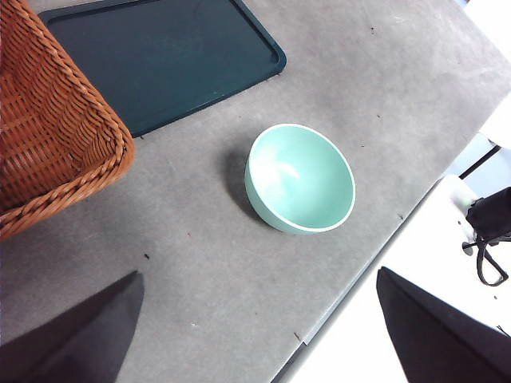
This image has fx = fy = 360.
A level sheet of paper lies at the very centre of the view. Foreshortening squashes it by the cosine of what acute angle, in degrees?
34°
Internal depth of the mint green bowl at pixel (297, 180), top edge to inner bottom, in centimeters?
5.2 cm
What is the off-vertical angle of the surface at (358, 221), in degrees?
90°
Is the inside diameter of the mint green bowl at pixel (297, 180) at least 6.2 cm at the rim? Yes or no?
yes
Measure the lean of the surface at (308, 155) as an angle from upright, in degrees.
23°
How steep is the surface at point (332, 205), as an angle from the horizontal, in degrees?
62°
